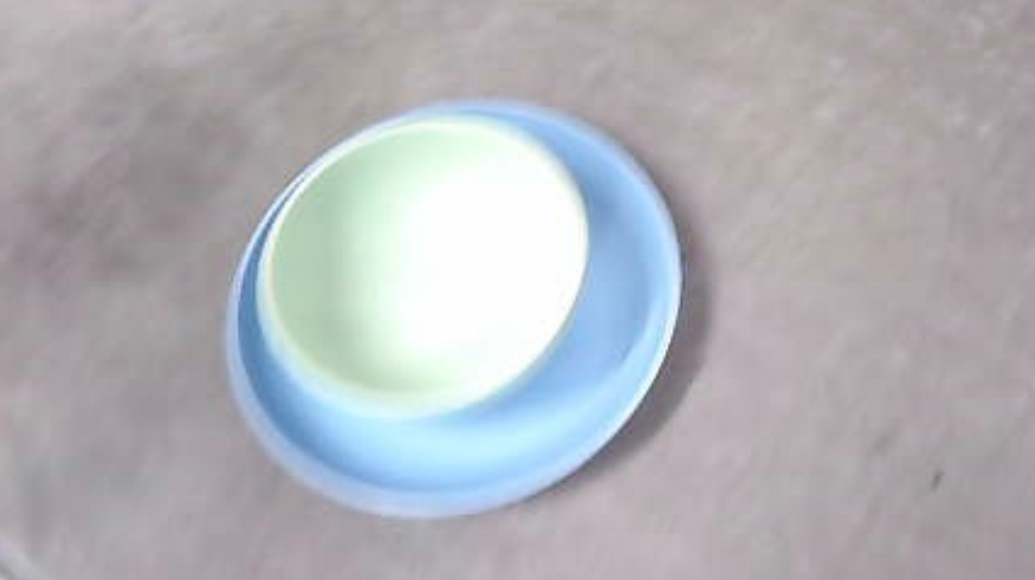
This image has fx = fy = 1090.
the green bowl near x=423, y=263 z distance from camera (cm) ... 49.3
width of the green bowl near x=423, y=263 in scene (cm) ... 13.5
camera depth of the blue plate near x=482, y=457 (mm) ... 459
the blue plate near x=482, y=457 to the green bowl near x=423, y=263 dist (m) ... 0.096
